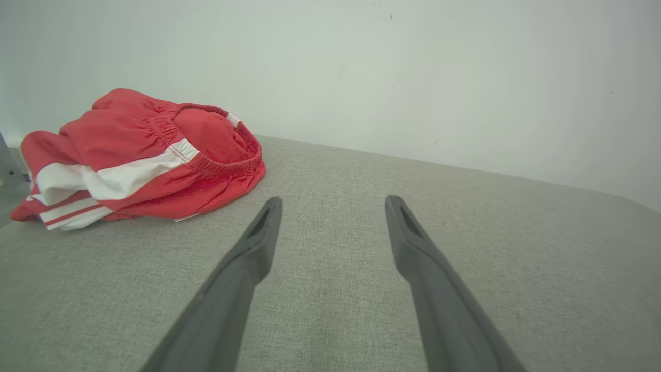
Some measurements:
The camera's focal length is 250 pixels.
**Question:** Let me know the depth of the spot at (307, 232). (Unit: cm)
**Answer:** I'd say 25.8 cm.

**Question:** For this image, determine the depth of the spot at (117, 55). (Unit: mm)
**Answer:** Close to 566 mm.

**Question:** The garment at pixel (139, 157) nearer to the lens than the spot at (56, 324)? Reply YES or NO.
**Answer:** NO.

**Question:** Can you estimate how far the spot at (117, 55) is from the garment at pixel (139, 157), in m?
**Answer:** Estimated: 0.568 m.

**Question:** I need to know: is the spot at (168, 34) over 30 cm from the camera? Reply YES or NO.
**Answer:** YES.

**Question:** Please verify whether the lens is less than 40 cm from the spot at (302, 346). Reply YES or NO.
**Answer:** YES.

